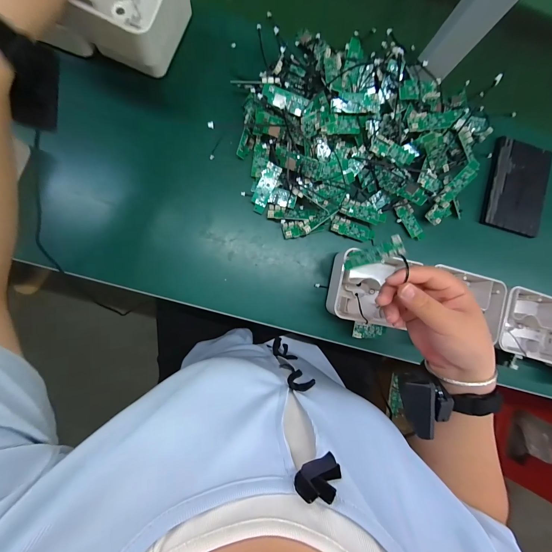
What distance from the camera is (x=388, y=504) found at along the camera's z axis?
0.20 m

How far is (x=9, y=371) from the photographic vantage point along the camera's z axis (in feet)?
0.65

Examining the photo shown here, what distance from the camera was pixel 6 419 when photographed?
174mm

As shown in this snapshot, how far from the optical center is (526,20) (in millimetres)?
888

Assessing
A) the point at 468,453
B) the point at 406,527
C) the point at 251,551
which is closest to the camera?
the point at 251,551

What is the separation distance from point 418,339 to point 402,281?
90mm

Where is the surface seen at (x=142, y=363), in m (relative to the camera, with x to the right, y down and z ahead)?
(-0.410, 0.268, 0.791)

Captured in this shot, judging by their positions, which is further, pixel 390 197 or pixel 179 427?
pixel 390 197

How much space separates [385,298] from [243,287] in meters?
0.20

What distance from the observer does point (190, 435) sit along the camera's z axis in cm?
19.5

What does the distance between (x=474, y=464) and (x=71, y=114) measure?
679 millimetres

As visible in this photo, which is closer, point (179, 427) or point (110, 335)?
point (179, 427)

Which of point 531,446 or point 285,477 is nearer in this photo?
point 285,477

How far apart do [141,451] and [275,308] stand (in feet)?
0.78

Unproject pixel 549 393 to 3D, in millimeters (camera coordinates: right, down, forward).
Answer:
(469, 202, 441)

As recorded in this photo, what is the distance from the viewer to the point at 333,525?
0.581 feet

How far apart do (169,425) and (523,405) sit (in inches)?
50.37

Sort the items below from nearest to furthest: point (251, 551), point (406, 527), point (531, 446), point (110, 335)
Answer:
point (251, 551)
point (406, 527)
point (110, 335)
point (531, 446)

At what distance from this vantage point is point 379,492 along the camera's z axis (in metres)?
0.20

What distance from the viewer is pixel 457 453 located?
294 millimetres

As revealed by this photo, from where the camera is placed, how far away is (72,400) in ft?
2.11

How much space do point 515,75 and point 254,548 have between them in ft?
4.97

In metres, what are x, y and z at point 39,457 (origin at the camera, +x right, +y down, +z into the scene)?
(-0.158, 0.122, 0.172)
